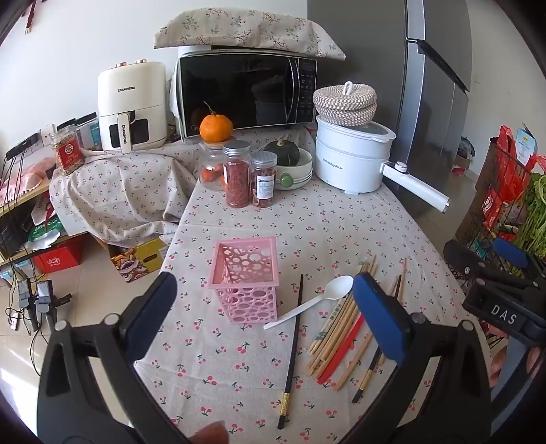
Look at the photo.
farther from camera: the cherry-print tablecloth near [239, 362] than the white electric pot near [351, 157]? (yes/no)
No.
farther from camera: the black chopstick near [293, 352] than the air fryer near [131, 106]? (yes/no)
No.
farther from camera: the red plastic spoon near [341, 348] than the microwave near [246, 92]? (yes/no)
No.
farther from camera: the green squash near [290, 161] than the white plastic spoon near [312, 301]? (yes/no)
Yes.
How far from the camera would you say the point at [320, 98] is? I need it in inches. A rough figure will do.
17 in.
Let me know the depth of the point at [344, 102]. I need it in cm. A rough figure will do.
40 cm.
